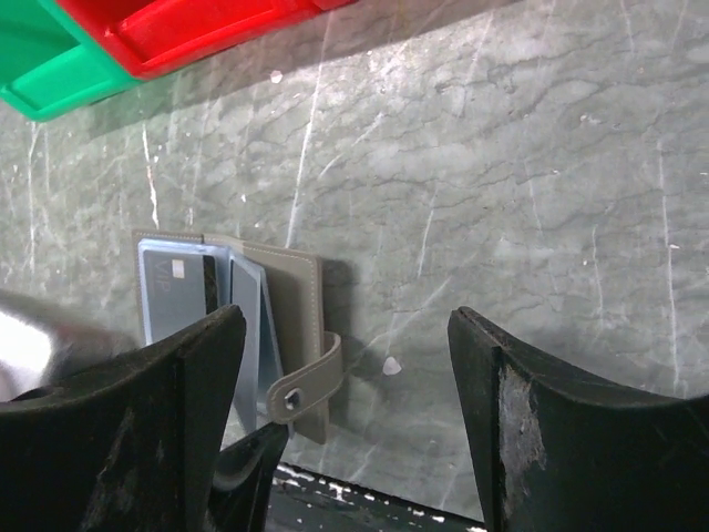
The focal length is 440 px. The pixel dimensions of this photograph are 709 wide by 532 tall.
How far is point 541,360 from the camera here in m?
0.092

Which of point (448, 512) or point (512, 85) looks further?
point (448, 512)

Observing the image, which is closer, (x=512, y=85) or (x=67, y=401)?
(x=67, y=401)

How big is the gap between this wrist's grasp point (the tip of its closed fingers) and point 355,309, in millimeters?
73

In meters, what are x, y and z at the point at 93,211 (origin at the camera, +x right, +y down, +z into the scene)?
(-0.207, -0.040, 0.332)

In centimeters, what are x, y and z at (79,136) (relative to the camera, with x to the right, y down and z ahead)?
(-21.4, -9.5, 32.6)

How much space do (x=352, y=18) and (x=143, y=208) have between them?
0.635ft

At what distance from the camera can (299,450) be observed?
25.9cm

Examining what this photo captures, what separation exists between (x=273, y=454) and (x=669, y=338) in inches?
6.74

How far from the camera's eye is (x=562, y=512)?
0.235 ft

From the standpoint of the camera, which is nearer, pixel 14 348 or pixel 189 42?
pixel 14 348

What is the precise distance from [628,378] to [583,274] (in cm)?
4.3

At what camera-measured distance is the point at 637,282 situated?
0.516 feet

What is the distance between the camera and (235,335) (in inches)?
5.62

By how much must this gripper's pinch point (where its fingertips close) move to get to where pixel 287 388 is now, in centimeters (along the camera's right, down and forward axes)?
(-2.9, 3.7, 3.7)

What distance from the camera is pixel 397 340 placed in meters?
0.213

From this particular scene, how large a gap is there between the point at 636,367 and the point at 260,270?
0.169 m

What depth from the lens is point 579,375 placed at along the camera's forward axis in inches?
3.31

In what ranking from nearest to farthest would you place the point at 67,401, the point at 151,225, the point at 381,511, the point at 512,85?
1. the point at 67,401
2. the point at 512,85
3. the point at 381,511
4. the point at 151,225

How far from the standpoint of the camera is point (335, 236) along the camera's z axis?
222 mm

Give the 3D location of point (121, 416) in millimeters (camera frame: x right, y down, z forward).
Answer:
(-42, 27, 76)

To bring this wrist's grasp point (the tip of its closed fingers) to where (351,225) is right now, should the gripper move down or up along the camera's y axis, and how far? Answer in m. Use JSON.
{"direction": "up", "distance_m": 0.035}

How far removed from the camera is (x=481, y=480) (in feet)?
0.369

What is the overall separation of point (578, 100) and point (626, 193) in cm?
3.8

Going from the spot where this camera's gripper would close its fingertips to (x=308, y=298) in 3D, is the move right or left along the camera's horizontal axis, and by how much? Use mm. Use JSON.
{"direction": "left", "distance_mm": 24}

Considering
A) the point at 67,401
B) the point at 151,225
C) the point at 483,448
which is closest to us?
the point at 67,401

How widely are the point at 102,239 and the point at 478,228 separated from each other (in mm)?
289
